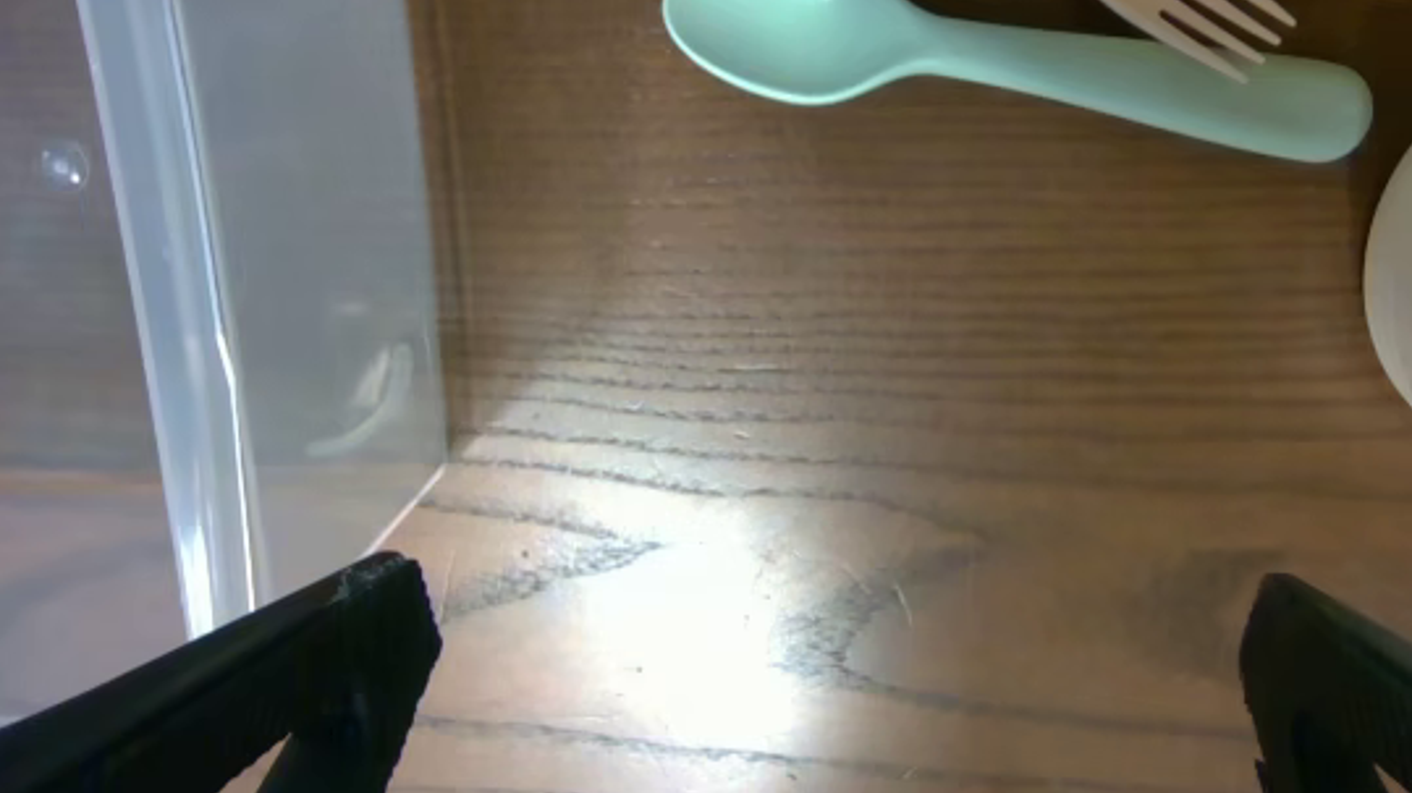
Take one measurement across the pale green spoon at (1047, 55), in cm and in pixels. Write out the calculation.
Physical span ≈ 15.9 cm
Edge pixels: (665, 8), (1369, 96)
Span in the image = √((1369 − 665)² + (96 − 8)²) = 709 px
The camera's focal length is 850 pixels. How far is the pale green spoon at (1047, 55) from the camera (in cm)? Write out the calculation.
Distance from the camera = focal length × physical span / span in the image = 850 × 15.9 / 709 = 19.1 cm
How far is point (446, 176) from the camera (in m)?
0.203
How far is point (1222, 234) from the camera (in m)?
0.203
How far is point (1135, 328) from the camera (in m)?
0.208
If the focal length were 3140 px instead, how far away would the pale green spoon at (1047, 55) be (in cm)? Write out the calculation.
Distance from the camera = focal length × physical span / span in the image = 3140 × 15.9 / 709 = 70.4 cm
